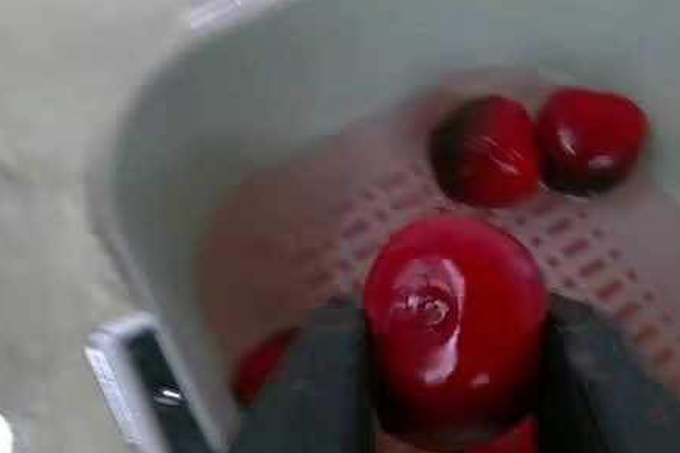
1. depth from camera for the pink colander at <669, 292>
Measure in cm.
17.5 cm
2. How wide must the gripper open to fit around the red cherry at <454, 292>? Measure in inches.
0.9 in
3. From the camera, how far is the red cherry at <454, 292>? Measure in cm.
8.1 cm
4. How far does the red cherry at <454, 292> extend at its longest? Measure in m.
0.034 m
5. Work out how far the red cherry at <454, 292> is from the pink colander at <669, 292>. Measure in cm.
11.8 cm
